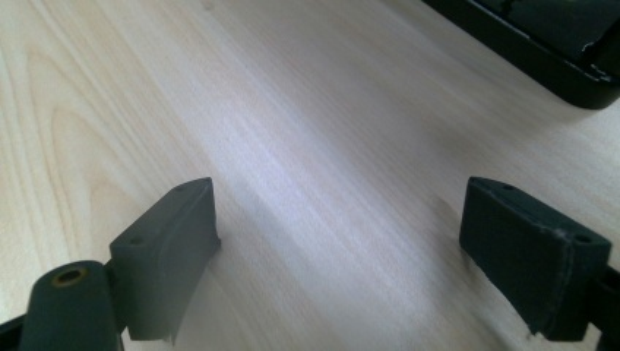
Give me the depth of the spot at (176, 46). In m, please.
It's about 0.15 metres away.

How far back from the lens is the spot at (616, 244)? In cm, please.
Close to 10 centimetres.

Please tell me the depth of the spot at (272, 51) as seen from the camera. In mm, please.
141 millimetres.

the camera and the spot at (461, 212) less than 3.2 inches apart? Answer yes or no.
no

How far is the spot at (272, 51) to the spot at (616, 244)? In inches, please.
Just about 6 inches.

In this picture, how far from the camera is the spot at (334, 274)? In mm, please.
98 millimetres, roughly.

